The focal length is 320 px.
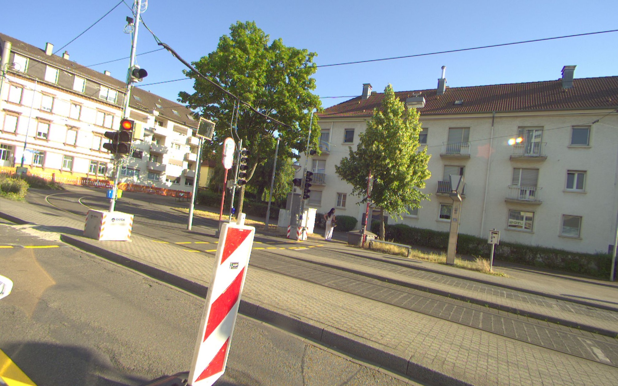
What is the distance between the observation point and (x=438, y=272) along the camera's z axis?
36.6ft

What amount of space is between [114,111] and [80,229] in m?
44.7

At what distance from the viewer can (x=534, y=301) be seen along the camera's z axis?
28.2 ft

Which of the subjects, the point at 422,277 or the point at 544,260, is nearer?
the point at 422,277

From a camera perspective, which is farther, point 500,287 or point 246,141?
point 246,141

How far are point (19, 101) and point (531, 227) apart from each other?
52904mm

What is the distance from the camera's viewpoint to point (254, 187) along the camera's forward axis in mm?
40208

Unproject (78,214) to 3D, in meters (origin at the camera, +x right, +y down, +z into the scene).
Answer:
(-9.52, 0.50, 13.05)

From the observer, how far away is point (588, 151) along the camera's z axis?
2065 cm

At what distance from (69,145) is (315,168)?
33.4 meters

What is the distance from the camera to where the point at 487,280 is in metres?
10.6

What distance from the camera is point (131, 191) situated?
138ft

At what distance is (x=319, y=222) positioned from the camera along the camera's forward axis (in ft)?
83.1

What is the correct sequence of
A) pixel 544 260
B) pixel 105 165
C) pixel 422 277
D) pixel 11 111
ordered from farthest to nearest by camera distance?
pixel 105 165
pixel 11 111
pixel 544 260
pixel 422 277

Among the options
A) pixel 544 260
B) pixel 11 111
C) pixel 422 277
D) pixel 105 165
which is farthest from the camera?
pixel 105 165

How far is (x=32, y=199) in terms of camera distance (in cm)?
1561

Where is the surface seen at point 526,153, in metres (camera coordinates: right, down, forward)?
(15.05, -3.21, 22.13)

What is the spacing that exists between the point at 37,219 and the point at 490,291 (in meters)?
13.2

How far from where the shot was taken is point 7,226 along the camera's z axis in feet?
25.3

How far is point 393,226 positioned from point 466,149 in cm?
843

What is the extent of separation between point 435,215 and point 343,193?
8.13 metres

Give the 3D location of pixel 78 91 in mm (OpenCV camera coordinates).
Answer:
(-30342, -13842, 41607)

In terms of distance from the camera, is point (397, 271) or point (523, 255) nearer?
point (397, 271)
